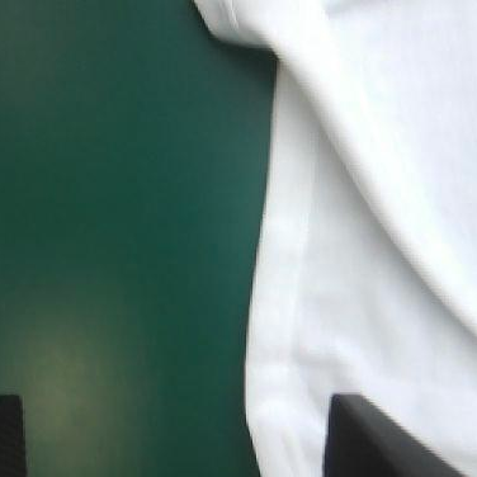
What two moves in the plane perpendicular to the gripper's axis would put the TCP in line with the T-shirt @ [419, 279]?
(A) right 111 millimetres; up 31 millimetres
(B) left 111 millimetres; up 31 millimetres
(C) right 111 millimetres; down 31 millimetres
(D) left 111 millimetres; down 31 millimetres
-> (C) right 111 millimetres; down 31 millimetres
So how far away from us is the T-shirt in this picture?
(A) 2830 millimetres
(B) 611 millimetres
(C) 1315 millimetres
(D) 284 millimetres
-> (D) 284 millimetres
